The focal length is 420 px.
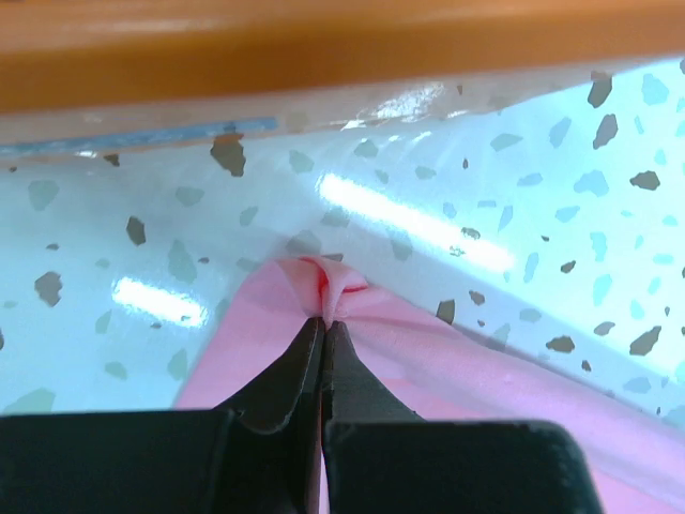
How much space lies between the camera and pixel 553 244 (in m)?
0.237

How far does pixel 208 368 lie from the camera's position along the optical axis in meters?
0.219

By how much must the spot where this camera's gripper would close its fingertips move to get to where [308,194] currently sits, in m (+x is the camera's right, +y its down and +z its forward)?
(-0.012, -0.058, 0.064)

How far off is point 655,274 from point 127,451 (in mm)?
299

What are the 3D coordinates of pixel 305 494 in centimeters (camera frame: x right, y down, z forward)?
(-0.7, 4.0, 7.1)

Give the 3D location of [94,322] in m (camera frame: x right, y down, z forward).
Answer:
(-0.128, 0.031, 0.207)

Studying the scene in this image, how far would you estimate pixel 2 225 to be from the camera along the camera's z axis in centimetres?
19.4

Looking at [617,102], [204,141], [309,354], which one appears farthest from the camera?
[617,102]

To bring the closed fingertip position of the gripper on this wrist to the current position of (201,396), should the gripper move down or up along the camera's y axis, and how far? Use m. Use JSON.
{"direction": "down", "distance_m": 0.048}

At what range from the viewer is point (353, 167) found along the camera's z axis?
214mm

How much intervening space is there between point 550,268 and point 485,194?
60mm

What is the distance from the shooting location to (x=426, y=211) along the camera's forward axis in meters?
0.223

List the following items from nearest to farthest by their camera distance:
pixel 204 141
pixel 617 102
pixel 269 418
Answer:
pixel 269 418 < pixel 204 141 < pixel 617 102

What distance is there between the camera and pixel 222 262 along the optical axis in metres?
0.212

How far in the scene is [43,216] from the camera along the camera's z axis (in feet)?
0.643

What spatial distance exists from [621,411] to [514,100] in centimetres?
20.4

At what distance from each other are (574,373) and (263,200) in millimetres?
211

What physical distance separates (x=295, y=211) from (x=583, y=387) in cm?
20.6

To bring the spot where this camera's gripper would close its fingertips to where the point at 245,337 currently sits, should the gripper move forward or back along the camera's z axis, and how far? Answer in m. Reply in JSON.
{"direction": "forward", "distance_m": 0.070}

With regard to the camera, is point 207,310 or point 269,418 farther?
point 207,310

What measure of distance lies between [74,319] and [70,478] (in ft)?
0.690

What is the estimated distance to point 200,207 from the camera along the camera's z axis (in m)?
0.206

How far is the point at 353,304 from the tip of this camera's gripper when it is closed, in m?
0.072

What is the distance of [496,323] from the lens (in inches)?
9.46

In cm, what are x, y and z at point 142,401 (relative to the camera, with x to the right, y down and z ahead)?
(-10.8, 7.4, 21.7)

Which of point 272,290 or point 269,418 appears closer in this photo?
point 269,418

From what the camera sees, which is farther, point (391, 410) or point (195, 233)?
point (195, 233)
